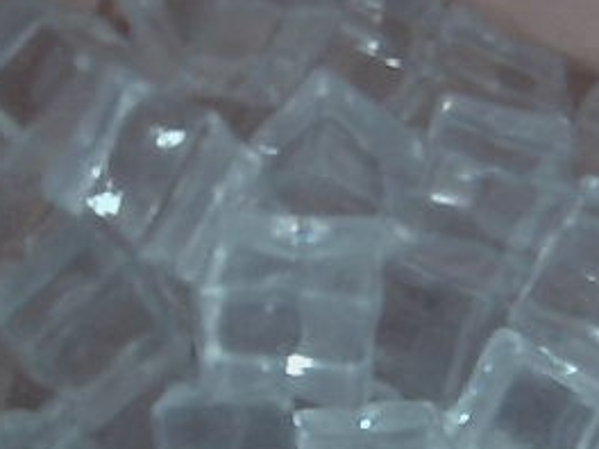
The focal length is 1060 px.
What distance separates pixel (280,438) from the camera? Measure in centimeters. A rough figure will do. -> Roughly 16 cm.
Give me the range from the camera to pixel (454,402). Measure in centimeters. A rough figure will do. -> Roughly 17 cm.
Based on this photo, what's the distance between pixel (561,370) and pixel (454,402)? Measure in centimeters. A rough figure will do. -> Roughly 2 cm.
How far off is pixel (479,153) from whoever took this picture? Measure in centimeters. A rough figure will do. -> Roughly 18 cm.
